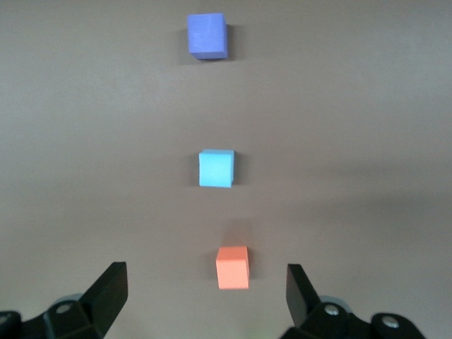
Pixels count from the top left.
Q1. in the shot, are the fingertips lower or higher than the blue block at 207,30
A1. lower

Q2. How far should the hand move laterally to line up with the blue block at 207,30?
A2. left by 1.9 cm

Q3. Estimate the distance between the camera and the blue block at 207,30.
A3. 45.1 cm

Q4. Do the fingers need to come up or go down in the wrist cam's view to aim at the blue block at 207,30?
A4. up

